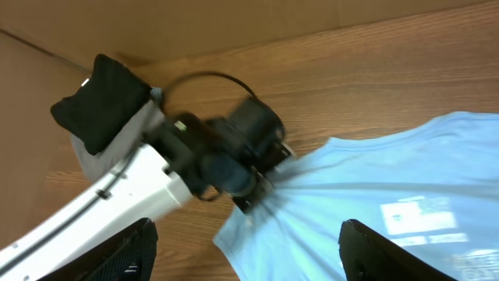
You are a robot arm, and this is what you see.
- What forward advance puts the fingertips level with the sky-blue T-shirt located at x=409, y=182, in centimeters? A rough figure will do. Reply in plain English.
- Only counting the approach direction, the sky-blue T-shirt located at x=409, y=182 is forward of the fingertip plane by 29 centimeters.
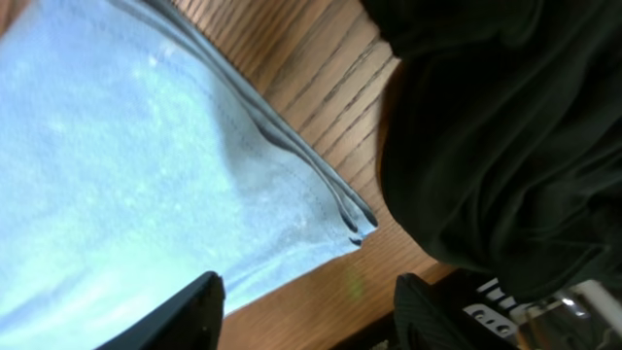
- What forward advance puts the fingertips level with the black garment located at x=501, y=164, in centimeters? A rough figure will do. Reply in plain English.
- Only counting the approach direction, the black garment located at x=501, y=164 is forward of the fingertip plane by 7 centimeters.
